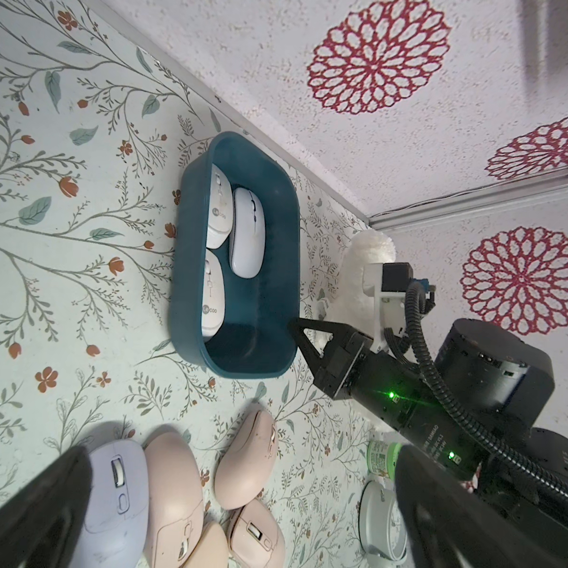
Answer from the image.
(1) What is the Euclidean distance from the gripper fingertips to the teal storage box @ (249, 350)? In millimeters, please. No need to be exact. Answer in JSON.
Solution: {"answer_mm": 315}
